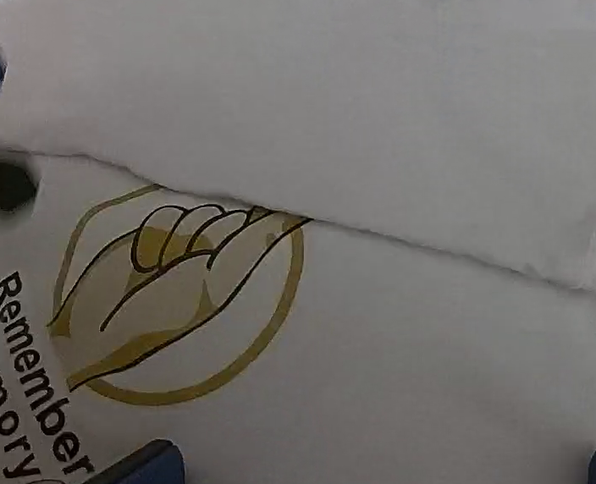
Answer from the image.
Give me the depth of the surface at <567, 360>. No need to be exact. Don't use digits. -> fourteen centimetres
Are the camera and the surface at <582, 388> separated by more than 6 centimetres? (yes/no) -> yes
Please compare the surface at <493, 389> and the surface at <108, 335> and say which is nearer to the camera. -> the surface at <493, 389>
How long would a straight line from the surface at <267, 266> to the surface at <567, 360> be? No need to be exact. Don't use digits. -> eight centimetres
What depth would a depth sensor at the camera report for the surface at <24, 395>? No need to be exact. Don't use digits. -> seventeen centimetres
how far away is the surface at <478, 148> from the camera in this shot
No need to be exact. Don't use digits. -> nineteen centimetres
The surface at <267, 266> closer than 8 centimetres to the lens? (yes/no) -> no
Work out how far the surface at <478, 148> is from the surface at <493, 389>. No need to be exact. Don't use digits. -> eight centimetres
